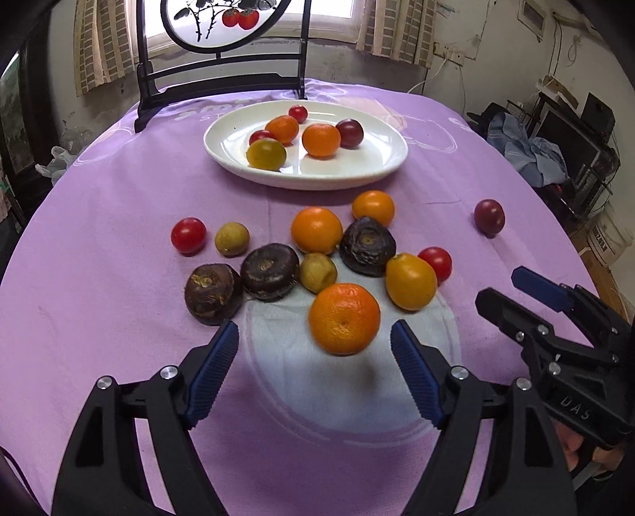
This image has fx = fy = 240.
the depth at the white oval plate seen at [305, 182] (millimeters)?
~202mm.

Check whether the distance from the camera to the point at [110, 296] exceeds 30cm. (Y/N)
N.

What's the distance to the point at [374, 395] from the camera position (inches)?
~5.2in.

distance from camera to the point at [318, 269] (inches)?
~6.3in.

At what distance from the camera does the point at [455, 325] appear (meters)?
~0.165m.

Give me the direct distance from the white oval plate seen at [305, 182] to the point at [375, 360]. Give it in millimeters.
~151mm.

